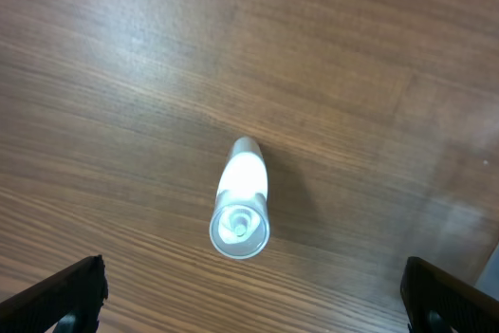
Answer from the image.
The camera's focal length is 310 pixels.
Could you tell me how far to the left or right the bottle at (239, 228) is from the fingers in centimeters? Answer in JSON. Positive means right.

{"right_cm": -0.8}

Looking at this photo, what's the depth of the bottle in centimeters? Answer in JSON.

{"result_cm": 15.8}

